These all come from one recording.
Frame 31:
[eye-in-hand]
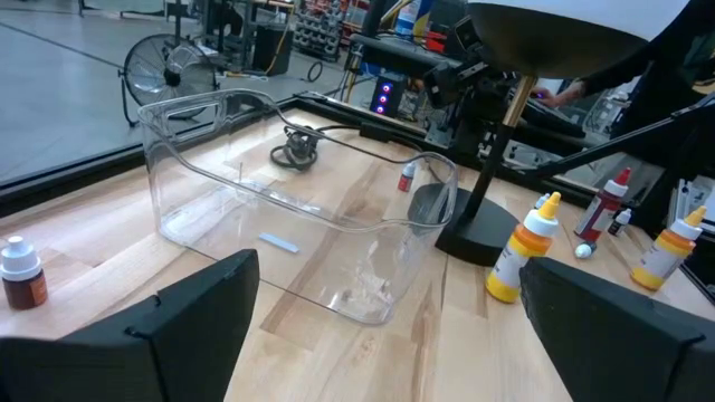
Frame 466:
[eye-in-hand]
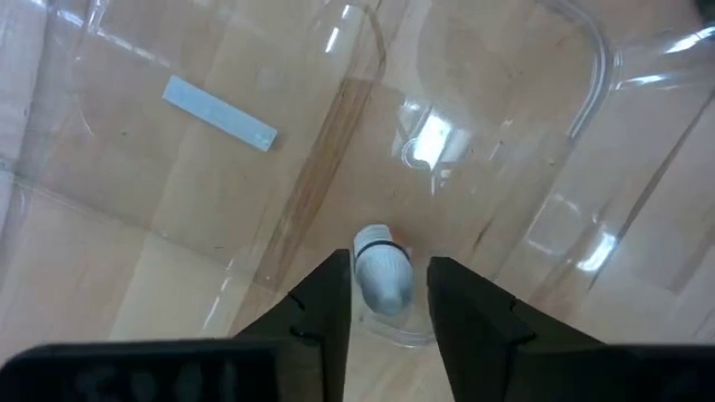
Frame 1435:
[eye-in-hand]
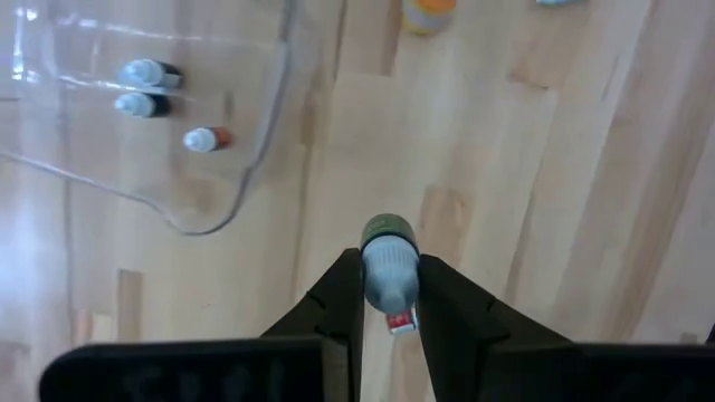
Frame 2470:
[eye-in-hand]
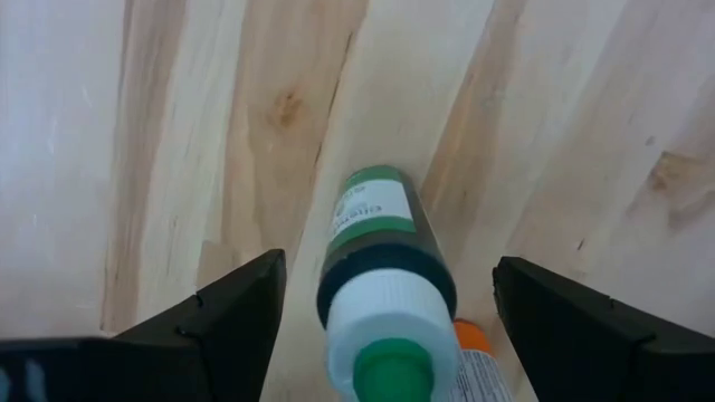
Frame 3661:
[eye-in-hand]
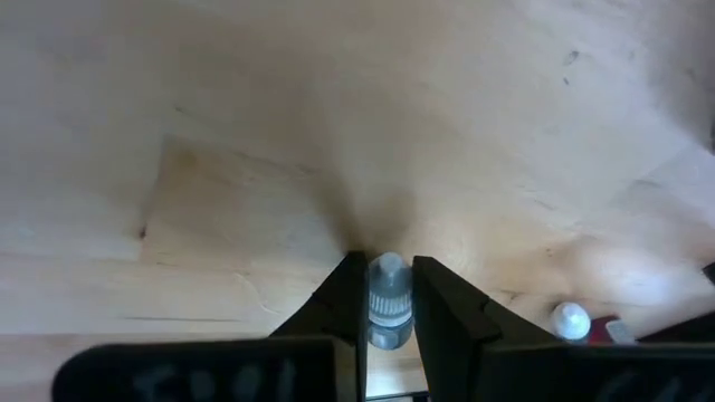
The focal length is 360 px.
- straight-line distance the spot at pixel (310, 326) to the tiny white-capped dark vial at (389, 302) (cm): 5
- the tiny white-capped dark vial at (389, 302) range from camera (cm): 11
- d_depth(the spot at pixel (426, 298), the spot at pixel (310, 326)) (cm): 2
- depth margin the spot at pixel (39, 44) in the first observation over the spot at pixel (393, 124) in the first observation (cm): 175
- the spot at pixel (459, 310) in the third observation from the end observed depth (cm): 7
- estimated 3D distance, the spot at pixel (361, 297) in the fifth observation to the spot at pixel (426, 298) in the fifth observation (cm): 2
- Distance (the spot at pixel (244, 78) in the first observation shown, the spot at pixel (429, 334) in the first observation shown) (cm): 335
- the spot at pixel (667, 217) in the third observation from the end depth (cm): 30
